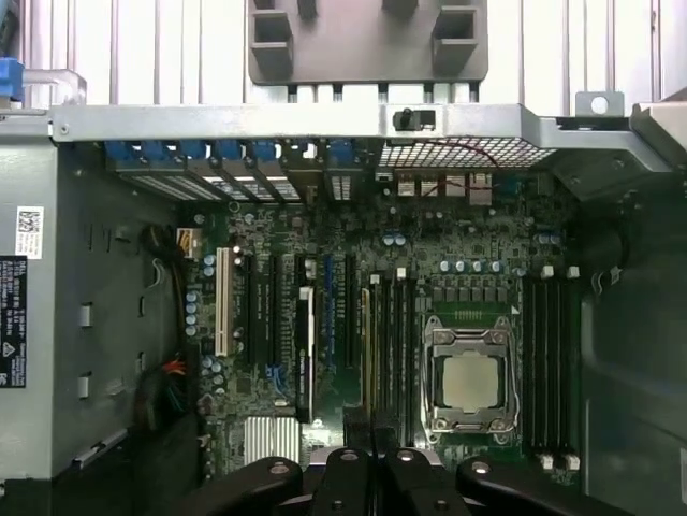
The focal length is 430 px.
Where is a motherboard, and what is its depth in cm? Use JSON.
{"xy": [419, 306], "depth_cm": 34.5}
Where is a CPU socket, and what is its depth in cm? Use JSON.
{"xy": [468, 378], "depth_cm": 33.6}
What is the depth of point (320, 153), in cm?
23.9
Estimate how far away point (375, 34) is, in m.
0.37
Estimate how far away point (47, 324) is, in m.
0.20
